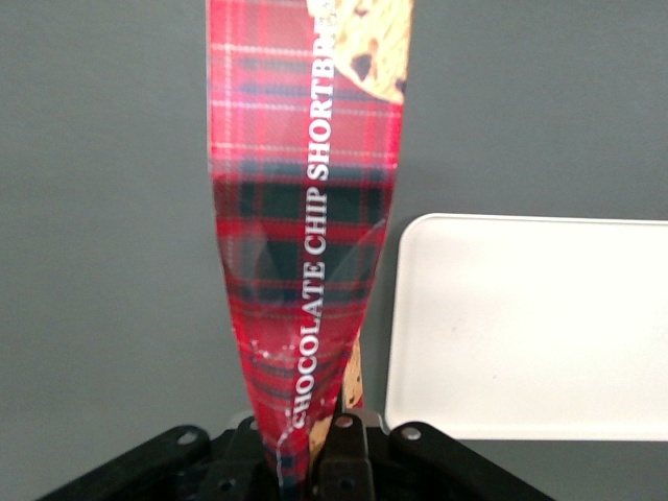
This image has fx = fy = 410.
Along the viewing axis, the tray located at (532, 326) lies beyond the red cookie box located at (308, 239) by 15 in.
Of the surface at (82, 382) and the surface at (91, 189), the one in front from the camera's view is the surface at (91, 189).
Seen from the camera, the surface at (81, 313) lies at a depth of 17 in.
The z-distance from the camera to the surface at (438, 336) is 18 in.
